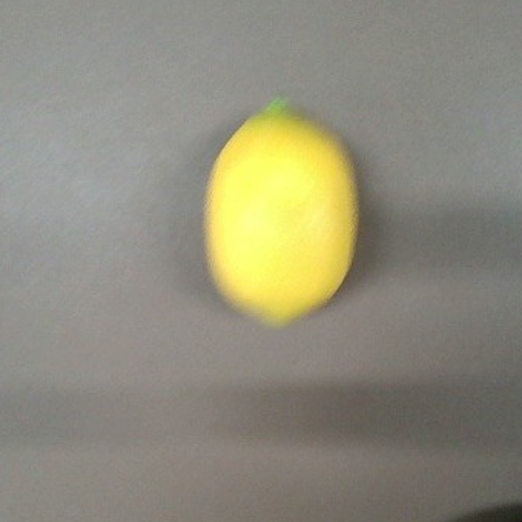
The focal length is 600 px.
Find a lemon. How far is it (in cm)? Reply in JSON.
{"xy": [281, 203], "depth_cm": 22.5}
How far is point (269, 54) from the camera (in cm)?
27.3
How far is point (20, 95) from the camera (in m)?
0.29
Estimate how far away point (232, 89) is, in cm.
27.7
